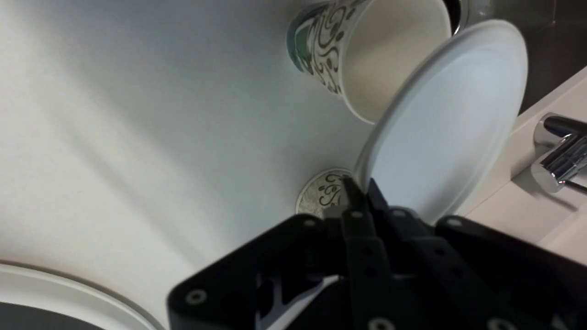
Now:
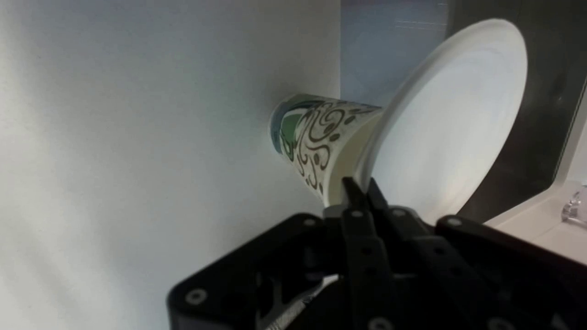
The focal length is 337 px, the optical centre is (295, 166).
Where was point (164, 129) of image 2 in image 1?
[193, 79]
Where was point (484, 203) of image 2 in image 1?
[549, 68]
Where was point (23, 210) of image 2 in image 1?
[108, 176]
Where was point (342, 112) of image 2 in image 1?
[343, 8]
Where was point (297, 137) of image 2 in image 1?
[310, 49]
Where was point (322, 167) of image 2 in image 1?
[335, 70]
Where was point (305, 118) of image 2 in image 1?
[313, 27]
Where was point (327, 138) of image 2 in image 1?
[334, 39]
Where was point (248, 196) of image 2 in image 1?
[287, 121]
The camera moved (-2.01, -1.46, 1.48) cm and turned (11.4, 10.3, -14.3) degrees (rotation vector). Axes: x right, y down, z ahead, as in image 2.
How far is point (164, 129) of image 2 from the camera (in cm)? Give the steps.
Match in image 1: (193, 79)
Lens distortion: small
Without the rotation = (193, 79) rotated by (-11.4, -10.3, 14.3) degrees = (146, 113)
Parallax in x = 146 − 164 = -18 px
Pixels from centre = 146 − 295 = -149 px
Depth = (focal length × move right − pixels from centre × move ahead) ÷ parallax = (337 × (-2.01) − (-149) × 1.48) ÷ (-18) = (-677.37 − (-220.52)) ÷ (-18) = -456.85 ÷ (-18) = 25.4 cm
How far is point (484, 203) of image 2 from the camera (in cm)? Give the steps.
Match in image 1: (549, 68)
Lens distortion: small
Without the rotation = (549, 68) rotated by (-11.4, -10.3, 14.3) degrees = (467, 194)
Parallax in x = 467 − 484 = -17 px
Pixels from centre = 467 − 295 = 172 px
Depth = (focal length × move right − pixels from centre × move ahead) ÷ parallax = (337 × (-2.01) − 172 × 1.48) ÷ (-17) = (-677.37 − 254.56) ÷ (-17) = -931.93 ÷ (-17) = 54.8 cm
